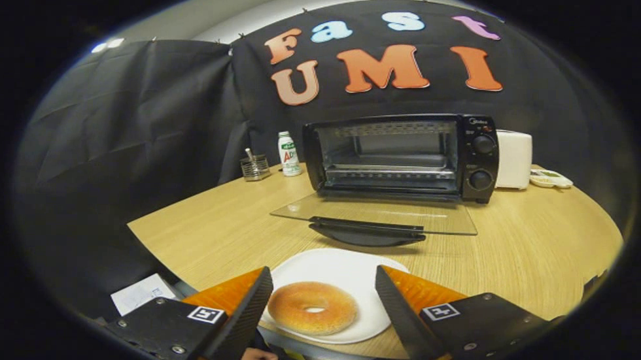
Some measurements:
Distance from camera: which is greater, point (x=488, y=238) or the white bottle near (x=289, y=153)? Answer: The white bottle near (x=289, y=153)
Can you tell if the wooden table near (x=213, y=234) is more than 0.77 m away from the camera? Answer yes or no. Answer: No
